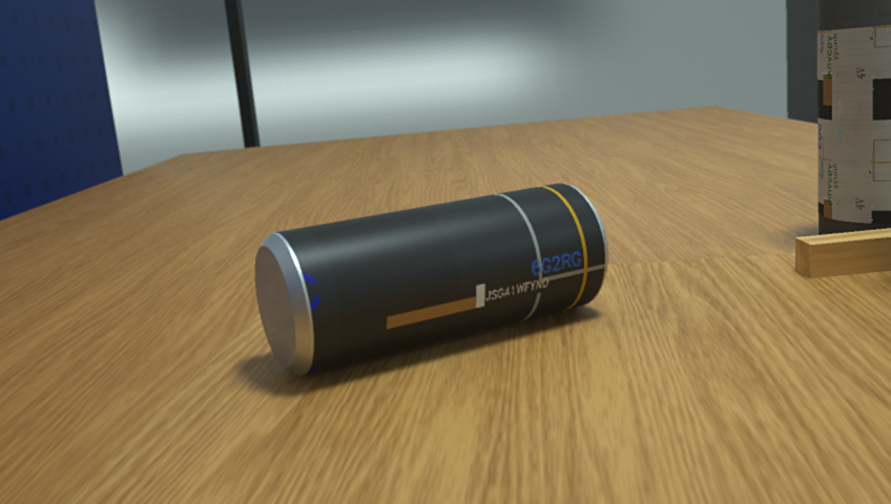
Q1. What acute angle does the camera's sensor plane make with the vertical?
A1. 12 deg

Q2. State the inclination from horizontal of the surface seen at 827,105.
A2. 90 deg

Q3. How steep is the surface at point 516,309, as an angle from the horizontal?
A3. 54 deg

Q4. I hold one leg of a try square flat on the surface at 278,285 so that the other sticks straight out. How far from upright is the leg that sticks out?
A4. 90 deg

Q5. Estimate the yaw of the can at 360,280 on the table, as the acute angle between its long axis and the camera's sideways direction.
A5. 28 deg

